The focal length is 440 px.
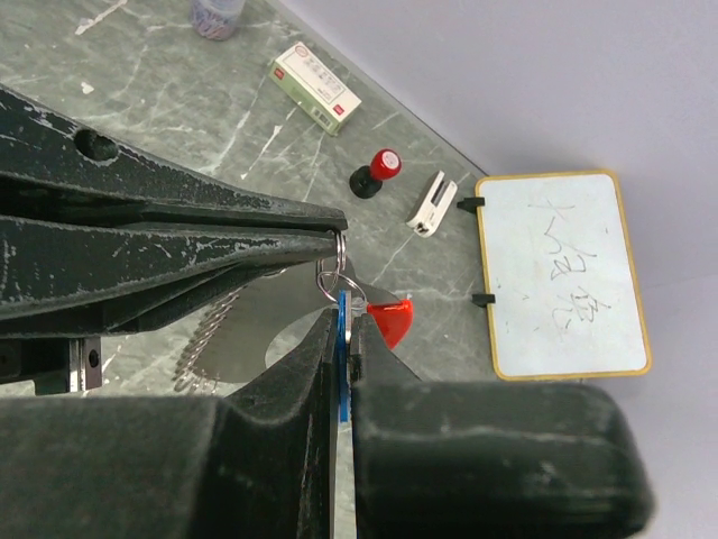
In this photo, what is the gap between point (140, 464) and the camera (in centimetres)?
3.5

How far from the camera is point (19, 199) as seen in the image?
95 millimetres

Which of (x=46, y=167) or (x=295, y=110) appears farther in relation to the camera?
(x=295, y=110)

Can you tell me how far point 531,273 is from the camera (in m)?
0.628

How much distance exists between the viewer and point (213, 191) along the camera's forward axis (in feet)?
0.399

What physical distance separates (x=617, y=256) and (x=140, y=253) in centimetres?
66.3

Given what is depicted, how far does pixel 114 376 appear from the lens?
404 mm

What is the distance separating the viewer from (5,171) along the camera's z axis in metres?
0.085

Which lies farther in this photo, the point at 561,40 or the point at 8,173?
the point at 561,40

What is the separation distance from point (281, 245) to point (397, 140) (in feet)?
1.810

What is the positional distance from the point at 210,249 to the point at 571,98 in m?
0.600

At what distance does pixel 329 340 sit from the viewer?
12.0 cm

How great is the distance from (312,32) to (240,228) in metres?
0.601

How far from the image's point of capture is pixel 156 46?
0.509 m

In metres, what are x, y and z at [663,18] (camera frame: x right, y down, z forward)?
(0.317, -0.265, 0.467)

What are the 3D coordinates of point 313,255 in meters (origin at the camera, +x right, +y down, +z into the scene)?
(-0.018, -0.004, 0.151)

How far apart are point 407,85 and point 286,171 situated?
0.831 ft

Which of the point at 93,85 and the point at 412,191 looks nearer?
the point at 93,85

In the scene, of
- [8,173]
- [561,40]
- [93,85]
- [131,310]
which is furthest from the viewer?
[561,40]

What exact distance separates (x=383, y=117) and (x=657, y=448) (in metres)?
0.611

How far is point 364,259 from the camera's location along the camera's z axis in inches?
22.44

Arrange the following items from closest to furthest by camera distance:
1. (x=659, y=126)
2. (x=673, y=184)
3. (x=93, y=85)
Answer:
1. (x=93, y=85)
2. (x=659, y=126)
3. (x=673, y=184)

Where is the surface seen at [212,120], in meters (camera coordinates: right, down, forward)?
(-0.183, -0.172, 0.519)
